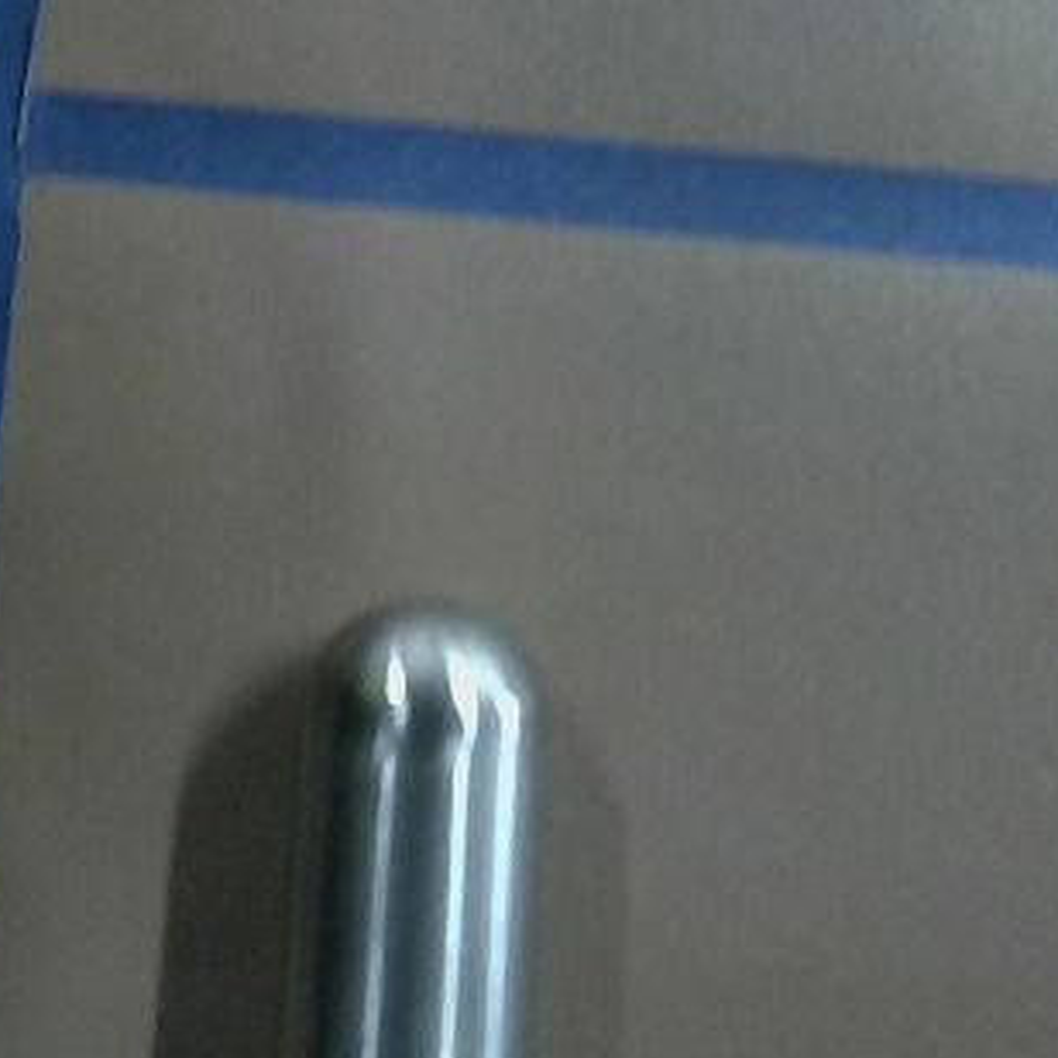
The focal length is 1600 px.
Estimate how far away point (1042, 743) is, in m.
0.168
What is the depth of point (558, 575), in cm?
17.0
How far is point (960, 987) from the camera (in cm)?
16.6
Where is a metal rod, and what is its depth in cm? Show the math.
Pixel: (413, 1045)
Endpoints: (318, 871), (527, 882)
Span in the image = √((527 - 318)² + (882 - 871)²) = 209 px
Real span ≈ 2.0 cm
Distance = focal length · real span / span in the image = 1600 · 2.0 / 209 = 15.3 cm
